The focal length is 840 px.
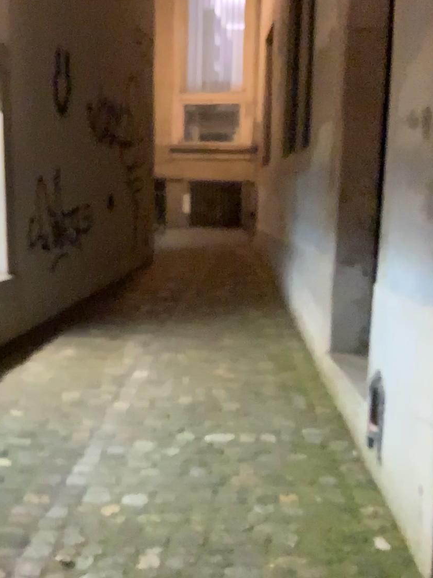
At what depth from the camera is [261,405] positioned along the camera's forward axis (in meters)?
3.96

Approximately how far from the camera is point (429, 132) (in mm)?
2594

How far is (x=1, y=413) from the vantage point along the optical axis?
3.78m

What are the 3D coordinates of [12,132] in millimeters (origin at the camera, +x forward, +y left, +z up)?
(4887, 1159, 883)

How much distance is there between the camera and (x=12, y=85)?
4.89 metres

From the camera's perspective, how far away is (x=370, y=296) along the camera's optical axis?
4.16m

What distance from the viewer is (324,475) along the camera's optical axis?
10.4 feet

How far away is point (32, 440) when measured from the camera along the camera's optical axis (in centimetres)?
347

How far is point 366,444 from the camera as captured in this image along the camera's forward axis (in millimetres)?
3362

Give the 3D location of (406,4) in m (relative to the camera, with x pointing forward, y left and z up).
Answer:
(2.79, -0.61, 0.92)

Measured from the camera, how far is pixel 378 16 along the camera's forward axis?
13.3 feet

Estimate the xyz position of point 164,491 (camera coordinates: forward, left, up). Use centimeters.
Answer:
(301, 19, -74)
